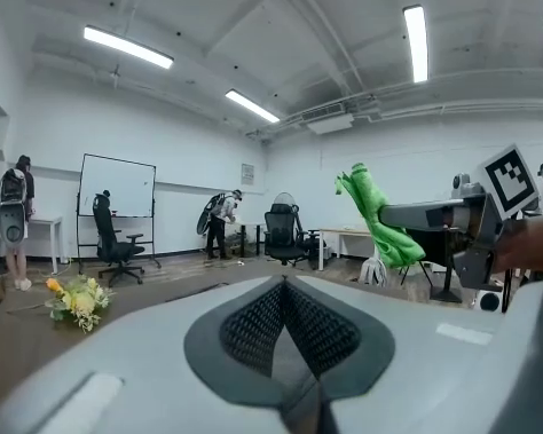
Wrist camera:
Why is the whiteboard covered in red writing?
The whiteboard isn't covered in red writing; it looks blank.

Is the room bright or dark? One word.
Bright

What's nearer the camera in this picture, the spot at pixel <329, 175> or the cloth seen at <374, 221>?
cloth seen at <374, 221>

camera to the spot at pixel <319, 62> longer than camera to the spot at pixel <152, 237>?
Nope.

camera to the spot at pixel <374, 162> distance pls
Give it in m. Leave out the unit.
2.96

Find the depth of the spot at pixel <308, 63>. Give it in m. Leave out the unit.
2.07

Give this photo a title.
A gripper's view of an office with two people in the background.

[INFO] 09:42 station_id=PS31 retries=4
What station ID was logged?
The logged station ID is PS31.

